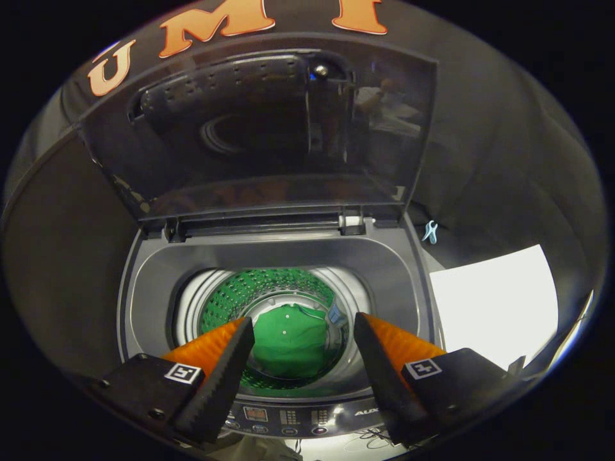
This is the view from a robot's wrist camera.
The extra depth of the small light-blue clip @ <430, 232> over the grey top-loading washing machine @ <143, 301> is 757 millimeters.
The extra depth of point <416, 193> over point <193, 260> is 586 millimeters.
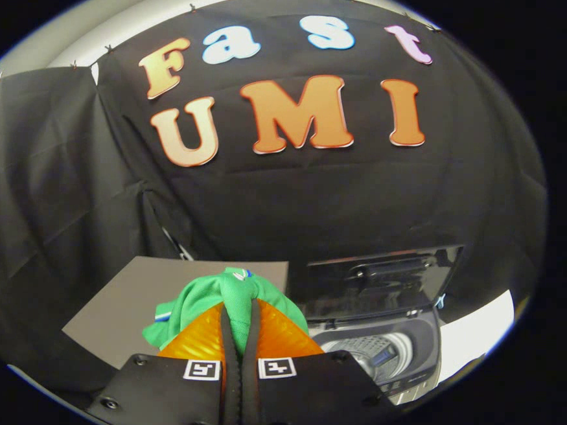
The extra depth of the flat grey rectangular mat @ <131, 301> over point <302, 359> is 237 millimeters.
